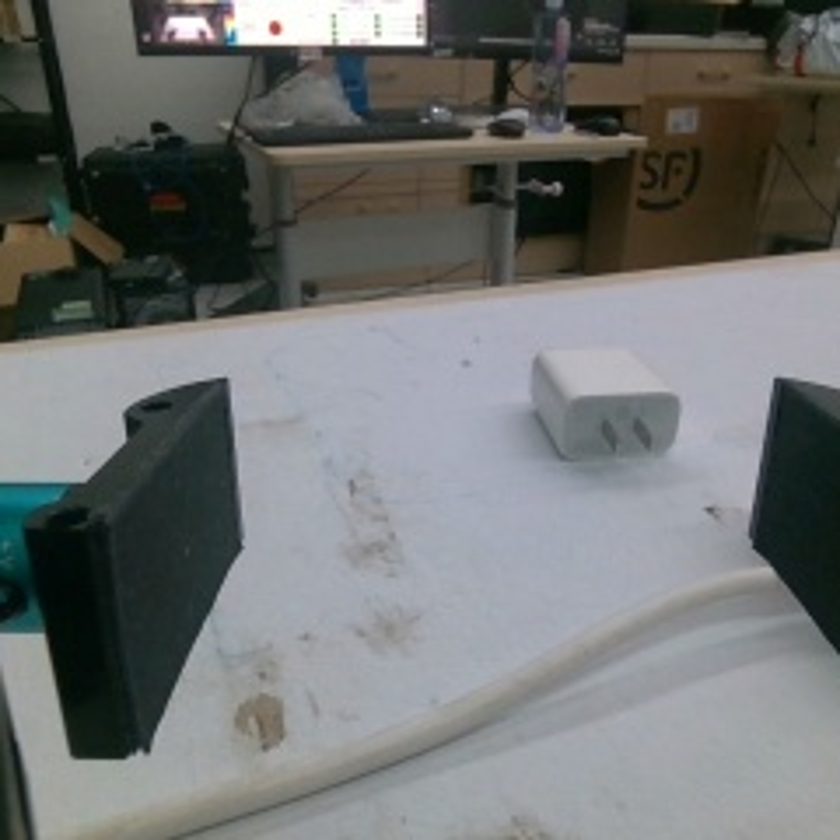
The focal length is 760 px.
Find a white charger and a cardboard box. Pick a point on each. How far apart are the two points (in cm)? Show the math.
White charger: pixel (607, 407), depth ≈ 28.6 cm
Cardboard box: pixel (673, 197), depth ≈ 260.7 cm
Difference across the image ≈ 108.0 cm
Depth difference = 260.7 − 28.6 = 232.1 cm
Straight-line distance = √(difference across the image² + depth difference²) = √(108.0² + 232.1²) = 256.0 cm
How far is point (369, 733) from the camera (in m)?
0.180
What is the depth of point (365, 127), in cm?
156.5
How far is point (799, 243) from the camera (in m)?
2.814
